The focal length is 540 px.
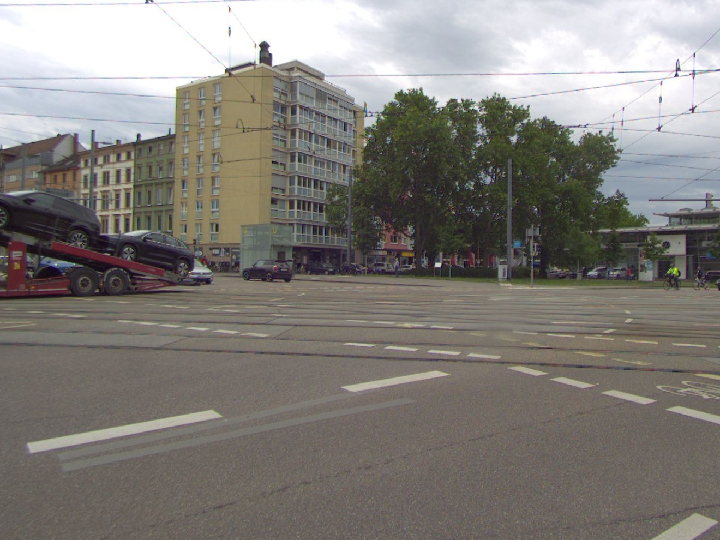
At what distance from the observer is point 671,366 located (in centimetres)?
707

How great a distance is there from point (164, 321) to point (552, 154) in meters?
65.8

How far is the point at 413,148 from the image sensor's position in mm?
52480

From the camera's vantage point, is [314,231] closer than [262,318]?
No

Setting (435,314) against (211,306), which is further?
(211,306)

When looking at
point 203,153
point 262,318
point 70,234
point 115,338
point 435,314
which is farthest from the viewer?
point 203,153

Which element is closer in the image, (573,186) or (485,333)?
(485,333)

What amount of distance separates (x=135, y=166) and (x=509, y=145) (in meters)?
50.2

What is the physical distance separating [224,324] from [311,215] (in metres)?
56.2

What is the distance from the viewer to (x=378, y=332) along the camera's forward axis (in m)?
9.70

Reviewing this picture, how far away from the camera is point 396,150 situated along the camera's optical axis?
5714cm

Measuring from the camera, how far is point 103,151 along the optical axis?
7787cm

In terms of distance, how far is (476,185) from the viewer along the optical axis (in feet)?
189

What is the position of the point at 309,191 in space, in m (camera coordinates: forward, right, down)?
(65.48, -6.18, -9.25)

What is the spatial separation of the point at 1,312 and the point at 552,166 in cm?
5485

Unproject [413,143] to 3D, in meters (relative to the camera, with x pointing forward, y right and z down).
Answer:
(53.09, 5.34, -12.09)

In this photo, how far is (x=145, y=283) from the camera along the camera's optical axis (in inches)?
832

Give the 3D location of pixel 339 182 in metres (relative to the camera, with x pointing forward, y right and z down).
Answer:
(59.78, -2.31, -9.44)

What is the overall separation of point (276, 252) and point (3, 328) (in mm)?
36332

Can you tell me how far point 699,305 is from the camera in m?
18.3

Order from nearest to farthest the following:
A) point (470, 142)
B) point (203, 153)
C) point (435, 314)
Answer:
point (435, 314)
point (470, 142)
point (203, 153)

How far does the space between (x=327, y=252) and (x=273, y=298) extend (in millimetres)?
53255

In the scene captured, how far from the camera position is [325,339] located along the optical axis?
28.6 feet
